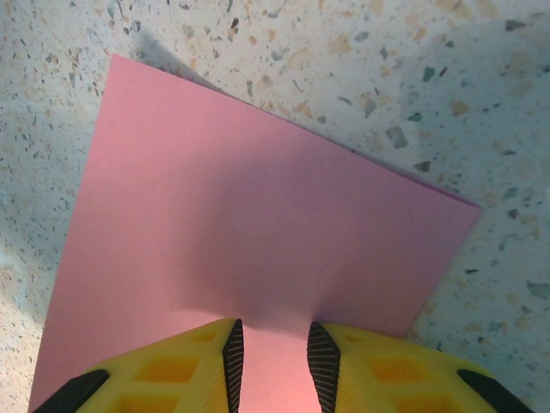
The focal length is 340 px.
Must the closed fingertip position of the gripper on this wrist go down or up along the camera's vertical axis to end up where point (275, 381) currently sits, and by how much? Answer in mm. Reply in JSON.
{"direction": "down", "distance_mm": 18}

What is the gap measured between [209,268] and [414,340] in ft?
0.194

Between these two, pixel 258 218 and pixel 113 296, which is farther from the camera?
pixel 113 296

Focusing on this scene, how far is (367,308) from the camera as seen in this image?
8.2cm

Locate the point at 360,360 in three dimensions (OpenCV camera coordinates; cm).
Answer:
(1.7, 3.0, 6.7)

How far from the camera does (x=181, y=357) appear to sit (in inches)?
2.74

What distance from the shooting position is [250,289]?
0.097m

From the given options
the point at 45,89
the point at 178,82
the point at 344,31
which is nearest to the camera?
the point at 344,31

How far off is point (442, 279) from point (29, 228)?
0.527ft

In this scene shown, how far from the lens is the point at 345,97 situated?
2.77 inches

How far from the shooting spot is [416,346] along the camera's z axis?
72 mm

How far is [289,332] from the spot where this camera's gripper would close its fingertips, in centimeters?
0.3

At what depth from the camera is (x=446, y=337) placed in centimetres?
7.5

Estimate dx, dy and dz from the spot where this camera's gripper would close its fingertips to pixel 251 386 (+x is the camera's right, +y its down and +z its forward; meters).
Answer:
(-0.009, 0.023, 0.015)

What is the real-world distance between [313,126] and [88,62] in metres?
0.074

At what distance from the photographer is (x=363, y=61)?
67mm

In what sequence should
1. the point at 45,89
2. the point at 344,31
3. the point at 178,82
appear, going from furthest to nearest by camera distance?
the point at 45,89
the point at 178,82
the point at 344,31

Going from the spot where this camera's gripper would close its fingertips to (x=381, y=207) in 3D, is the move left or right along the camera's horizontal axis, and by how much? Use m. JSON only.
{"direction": "right", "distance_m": 0.021}

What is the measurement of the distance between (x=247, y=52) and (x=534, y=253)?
0.072 m

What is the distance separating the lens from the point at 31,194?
0.136 meters

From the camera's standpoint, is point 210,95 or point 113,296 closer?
point 210,95

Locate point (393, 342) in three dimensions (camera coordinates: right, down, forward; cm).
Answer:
(2.6, 2.9, 7.4)

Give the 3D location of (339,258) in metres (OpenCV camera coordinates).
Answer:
(0.015, 0.012, 0.081)

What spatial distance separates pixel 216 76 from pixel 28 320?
0.557 feet

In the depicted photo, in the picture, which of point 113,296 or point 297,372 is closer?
point 297,372

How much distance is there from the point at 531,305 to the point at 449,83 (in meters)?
0.046

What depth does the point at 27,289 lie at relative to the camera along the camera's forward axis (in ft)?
0.532
